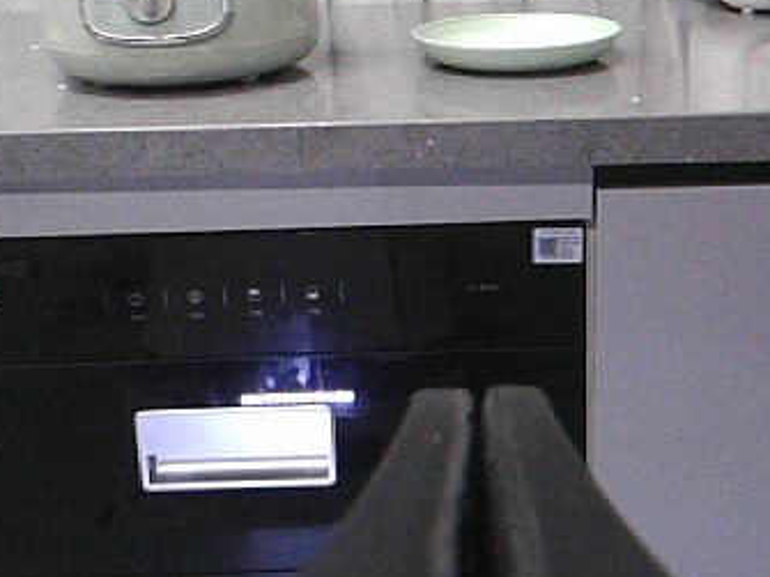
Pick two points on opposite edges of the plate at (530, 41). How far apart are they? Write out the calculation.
Real span: about 17.6 cm
Edge pixels: (419, 41), (614, 41)
Span in pixels = 614 - 419 = 195 px
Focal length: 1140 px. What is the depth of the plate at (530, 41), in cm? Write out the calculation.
Distance from the camera = focal length * real span / span in pixels = 1140 * 17.6 / 195 = 102.9 cm
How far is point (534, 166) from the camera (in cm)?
88.3
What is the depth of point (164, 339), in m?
0.929
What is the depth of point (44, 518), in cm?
97.8
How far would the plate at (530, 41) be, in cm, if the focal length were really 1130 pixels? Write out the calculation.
Distance from the camera = focal length * real span / span in pixels = 1130 * 17.6 / 195 = 102.0 cm
